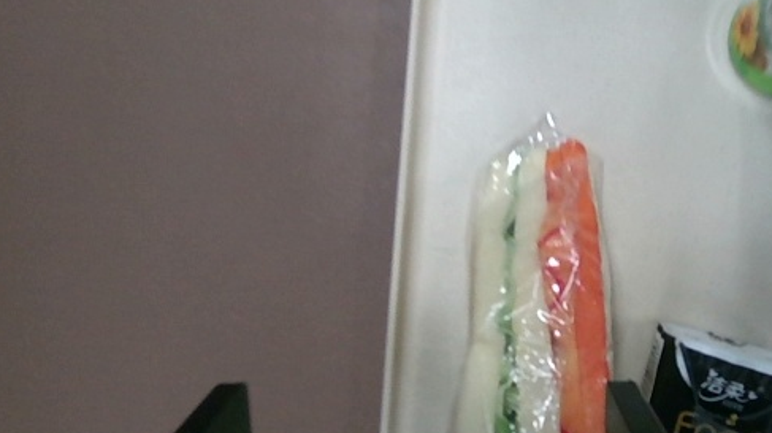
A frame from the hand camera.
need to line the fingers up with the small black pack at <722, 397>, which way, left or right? right
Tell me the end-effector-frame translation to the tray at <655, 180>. right 8.8 cm, then up 3.8 cm, then forward 11.4 cm
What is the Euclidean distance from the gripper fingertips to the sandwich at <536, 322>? 6.0 cm
